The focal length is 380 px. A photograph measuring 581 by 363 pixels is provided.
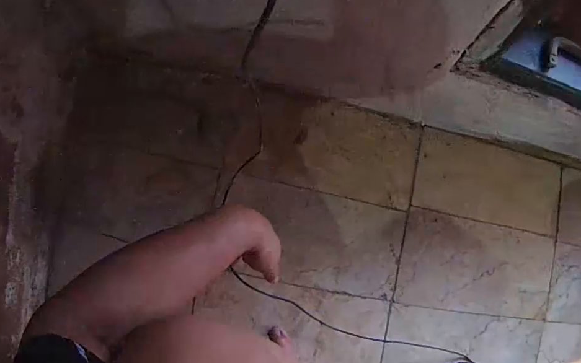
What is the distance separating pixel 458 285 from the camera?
1.837 ft

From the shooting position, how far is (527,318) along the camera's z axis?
21.49 inches

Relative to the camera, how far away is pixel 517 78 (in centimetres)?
41.3

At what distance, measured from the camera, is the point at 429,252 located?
1.886ft

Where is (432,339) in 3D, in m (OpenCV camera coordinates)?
(0.215, 0.255, 0.544)

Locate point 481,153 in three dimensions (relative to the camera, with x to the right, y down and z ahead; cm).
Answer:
(33.1, -5.1, 60.5)

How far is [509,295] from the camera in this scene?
0.556m

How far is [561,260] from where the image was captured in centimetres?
56.7

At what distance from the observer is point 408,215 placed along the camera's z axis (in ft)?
1.926

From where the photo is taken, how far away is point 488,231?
580 mm

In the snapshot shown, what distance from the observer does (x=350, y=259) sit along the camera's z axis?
22.74 inches
